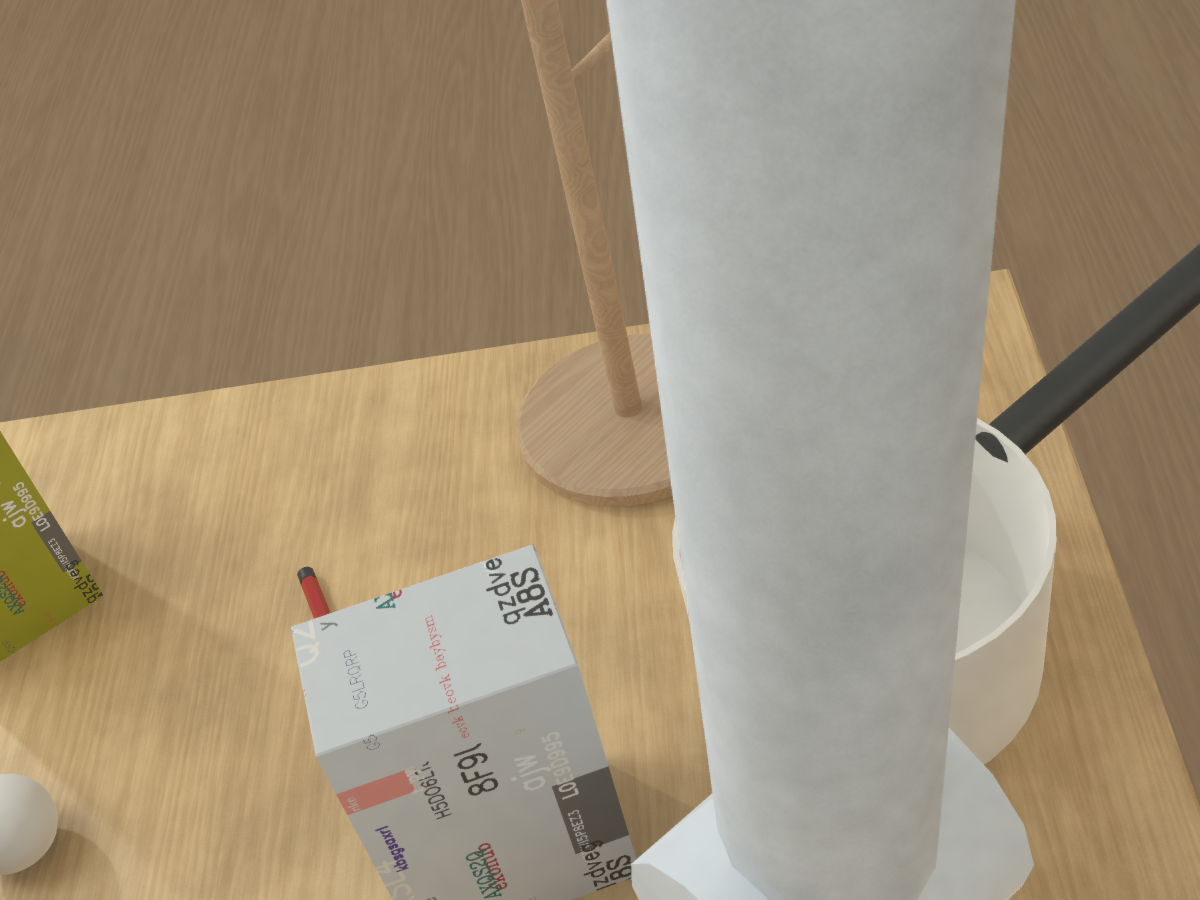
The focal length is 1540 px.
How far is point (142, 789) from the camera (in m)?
0.776
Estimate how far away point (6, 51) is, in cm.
277.9
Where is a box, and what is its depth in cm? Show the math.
Position in the image: (465, 738)
Endpoints: (337, 795), (590, 708)
Span in the image = √((590 - 337)² + (795 - 708)²) = 268 px
Real span ≈ 10.3 cm
Depth = focal length · real span / span in the image = 1540 · 10.3 / 268 = 59.2 cm
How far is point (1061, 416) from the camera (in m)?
0.723
